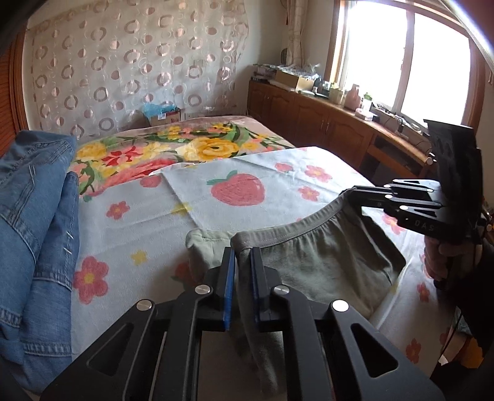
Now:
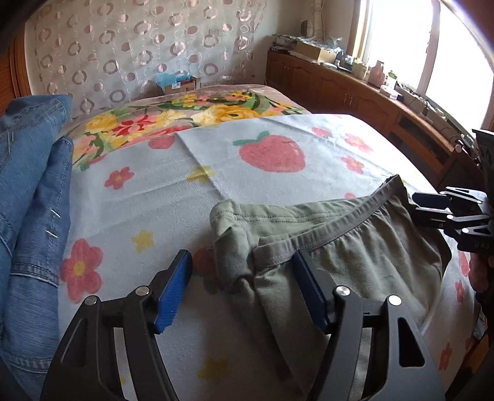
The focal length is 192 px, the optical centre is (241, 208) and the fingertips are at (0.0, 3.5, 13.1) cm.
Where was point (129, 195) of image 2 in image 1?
[127, 224]
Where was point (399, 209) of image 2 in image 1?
[352, 218]
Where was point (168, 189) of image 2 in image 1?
[157, 220]
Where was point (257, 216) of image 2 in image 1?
[221, 238]
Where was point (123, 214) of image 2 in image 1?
[123, 238]
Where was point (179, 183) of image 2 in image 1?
[165, 216]
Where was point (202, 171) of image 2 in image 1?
[182, 206]
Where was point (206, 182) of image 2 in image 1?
[185, 215]
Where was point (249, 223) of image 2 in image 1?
[215, 242]
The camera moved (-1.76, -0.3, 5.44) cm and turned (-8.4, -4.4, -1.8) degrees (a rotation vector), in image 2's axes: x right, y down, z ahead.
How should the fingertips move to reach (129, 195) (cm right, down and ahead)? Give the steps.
Same point in image 1: (127, 224)
Lens distortion: too large to triangulate
Estimated depth ≈ 15.4 cm
Right of the camera ≈ -10.3 cm
Down from the camera ≈ -1.2 cm
Offset = (right, down, depth) - fingertips = (-10.3, -1.2, 15.4) - (0.0, 3.5, 13.1) = (-10.3, -4.7, 2.3) cm
Between the fingers? no
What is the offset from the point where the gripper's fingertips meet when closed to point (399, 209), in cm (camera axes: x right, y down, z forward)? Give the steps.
Same point in image 1: (352, 218)
Lens distortion: too large to triangulate
Estimated depth ≈ 15.1 cm
Right of the camera ≈ 16.5 cm
Down from the camera ≈ 0.2 cm
Offset = (right, down, depth) - fingertips = (16.5, 0.2, 15.1) - (0.0, 3.5, 13.1) = (16.5, -3.3, 2.0) cm
Between the fingers? no
